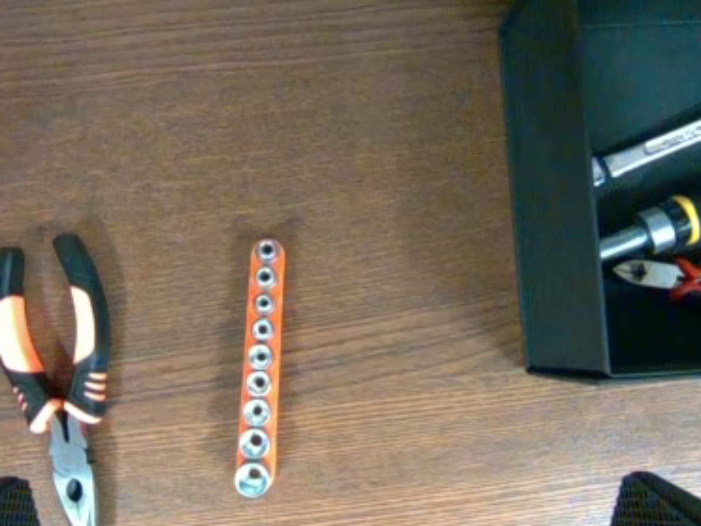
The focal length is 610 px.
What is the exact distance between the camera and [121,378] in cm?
29.8

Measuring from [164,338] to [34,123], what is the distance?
0.131 meters

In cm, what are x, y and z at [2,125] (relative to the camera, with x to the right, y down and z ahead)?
(-18.0, -7.1, 31.3)

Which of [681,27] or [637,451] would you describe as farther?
[681,27]

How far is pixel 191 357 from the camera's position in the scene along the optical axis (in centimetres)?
30.0

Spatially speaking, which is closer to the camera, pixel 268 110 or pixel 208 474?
pixel 208 474

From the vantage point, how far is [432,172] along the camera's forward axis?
31.8cm

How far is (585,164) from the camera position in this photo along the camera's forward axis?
23.8cm

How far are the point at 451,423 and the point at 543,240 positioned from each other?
0.099m

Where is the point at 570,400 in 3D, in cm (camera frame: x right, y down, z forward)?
(10.9, 6.9, 30.5)

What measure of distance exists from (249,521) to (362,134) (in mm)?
202

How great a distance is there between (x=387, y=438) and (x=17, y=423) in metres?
0.183

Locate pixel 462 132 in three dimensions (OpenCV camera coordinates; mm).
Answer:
(58, -67, 322)

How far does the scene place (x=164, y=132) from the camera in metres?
0.316

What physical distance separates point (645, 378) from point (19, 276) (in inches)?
11.01

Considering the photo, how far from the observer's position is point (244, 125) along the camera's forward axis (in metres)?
0.318

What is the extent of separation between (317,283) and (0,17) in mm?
219

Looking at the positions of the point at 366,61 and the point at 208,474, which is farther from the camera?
the point at 366,61

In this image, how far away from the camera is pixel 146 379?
0.978 ft

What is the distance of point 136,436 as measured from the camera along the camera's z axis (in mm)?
294

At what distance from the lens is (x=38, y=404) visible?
278mm
